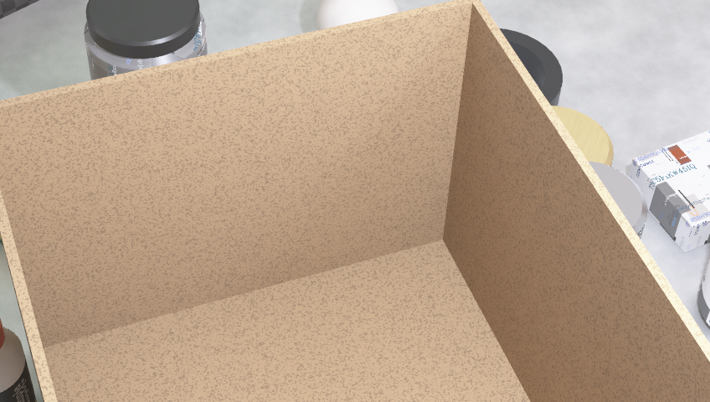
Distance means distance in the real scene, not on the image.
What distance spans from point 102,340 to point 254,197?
0.477 ft

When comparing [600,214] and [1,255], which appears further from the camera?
[1,255]

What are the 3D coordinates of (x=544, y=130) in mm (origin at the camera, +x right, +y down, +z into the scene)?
(105, -39, 737)

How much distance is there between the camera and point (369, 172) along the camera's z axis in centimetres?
86.9

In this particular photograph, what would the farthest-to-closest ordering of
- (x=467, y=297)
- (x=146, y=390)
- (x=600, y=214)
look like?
(x=467, y=297), (x=146, y=390), (x=600, y=214)

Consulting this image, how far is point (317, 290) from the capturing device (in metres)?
0.918

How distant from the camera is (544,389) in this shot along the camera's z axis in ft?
2.734

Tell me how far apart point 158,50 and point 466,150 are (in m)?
0.213

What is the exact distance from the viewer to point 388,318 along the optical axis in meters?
0.904

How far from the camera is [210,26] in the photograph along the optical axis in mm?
1103

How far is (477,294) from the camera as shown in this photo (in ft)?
2.984

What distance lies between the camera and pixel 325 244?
907 millimetres

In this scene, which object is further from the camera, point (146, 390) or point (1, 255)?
point (1, 255)

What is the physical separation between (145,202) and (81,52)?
11.95 inches

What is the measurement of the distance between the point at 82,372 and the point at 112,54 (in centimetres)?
21.0

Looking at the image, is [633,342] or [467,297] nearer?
[633,342]

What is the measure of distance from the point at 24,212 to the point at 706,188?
0.479 meters

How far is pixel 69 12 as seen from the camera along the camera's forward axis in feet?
3.636

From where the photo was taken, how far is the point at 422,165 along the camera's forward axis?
884mm

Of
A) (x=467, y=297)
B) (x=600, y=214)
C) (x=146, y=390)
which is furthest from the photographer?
(x=467, y=297)

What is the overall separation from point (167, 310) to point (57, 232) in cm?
12.0

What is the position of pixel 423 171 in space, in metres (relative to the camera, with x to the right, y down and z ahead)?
(0.045, -0.020, 0.889)

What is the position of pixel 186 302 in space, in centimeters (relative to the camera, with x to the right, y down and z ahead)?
(-11.3, 6.8, 89.9)
